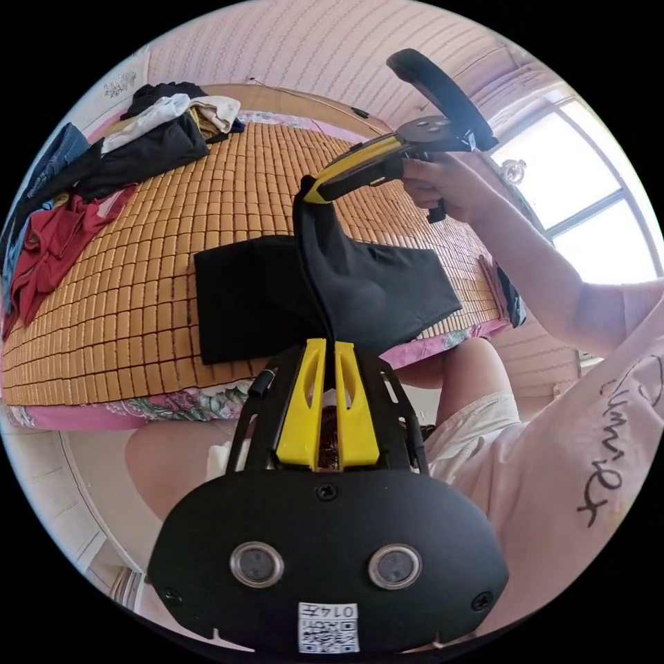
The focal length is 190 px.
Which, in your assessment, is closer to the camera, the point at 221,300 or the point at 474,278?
the point at 221,300

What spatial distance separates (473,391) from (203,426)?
48.0 cm

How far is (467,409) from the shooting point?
12.02 inches

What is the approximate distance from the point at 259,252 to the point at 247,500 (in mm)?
259

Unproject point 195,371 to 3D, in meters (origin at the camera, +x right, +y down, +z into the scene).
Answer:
(-0.161, 0.037, 0.191)

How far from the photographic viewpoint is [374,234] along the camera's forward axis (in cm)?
38.8

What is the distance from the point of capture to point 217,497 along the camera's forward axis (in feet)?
0.131

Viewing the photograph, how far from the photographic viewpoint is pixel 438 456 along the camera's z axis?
0.261 metres

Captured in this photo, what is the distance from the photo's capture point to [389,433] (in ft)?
0.222

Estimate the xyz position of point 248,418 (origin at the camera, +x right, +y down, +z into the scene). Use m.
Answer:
(-0.035, 0.032, 0.071)

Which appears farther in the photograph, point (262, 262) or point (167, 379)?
point (262, 262)

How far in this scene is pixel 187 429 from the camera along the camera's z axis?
7.57 inches

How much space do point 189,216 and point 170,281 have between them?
12.2 cm

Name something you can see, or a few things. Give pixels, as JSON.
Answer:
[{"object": "black long pants", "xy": [373, 290]}]

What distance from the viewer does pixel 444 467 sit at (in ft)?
0.705

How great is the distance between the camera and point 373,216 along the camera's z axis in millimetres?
411

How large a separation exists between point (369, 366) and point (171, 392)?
227 millimetres

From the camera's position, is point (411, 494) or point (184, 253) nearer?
point (411, 494)
